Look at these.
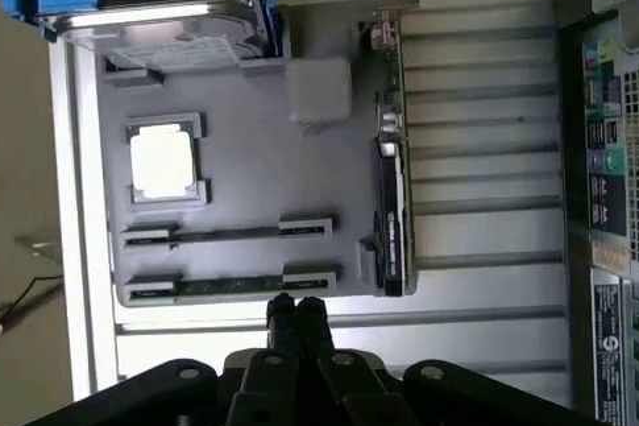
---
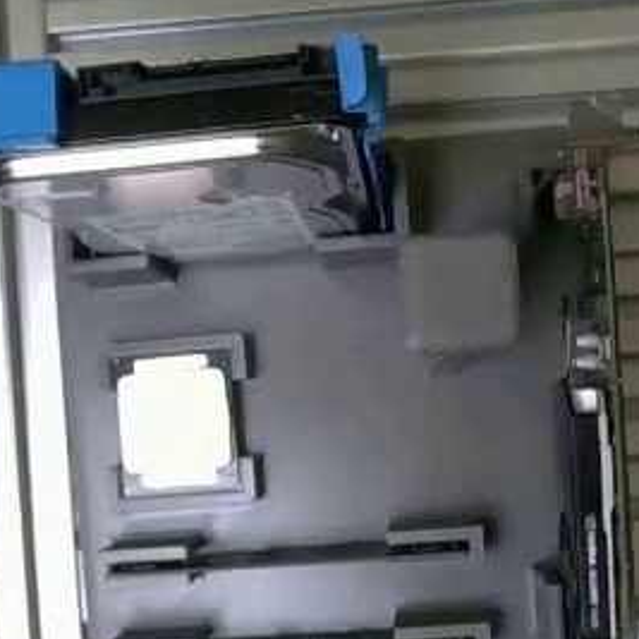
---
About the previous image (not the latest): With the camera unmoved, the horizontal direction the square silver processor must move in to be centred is right.
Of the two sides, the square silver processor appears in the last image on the left.
